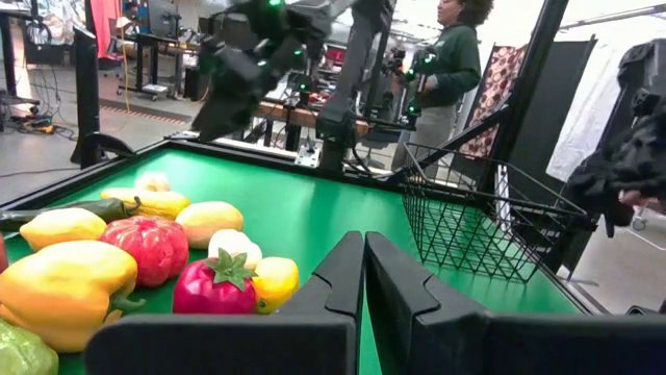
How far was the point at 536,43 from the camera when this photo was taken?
63.2cm

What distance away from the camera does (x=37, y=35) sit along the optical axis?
3.565 m

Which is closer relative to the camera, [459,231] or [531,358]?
[531,358]

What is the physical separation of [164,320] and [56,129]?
4.195 meters

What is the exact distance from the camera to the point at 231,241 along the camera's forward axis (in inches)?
13.80

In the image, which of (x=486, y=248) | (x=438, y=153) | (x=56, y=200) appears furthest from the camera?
(x=438, y=153)

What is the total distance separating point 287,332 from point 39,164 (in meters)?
3.301

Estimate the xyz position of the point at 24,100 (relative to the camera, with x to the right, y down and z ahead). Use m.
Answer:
(-3.170, -0.918, 3.401)

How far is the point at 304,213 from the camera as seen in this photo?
574 mm

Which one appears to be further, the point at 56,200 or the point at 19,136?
the point at 19,136

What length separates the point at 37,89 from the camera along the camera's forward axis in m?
3.686

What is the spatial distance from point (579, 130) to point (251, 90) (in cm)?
271.9

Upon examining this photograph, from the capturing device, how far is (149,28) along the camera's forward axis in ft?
15.619

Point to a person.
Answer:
(453, 52)

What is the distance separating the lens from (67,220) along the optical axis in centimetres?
34.0

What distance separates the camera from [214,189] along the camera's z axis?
1.952 feet

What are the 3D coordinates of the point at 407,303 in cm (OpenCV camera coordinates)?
(1.4, 2.1, 6.3)

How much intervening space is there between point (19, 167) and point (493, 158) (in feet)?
10.035
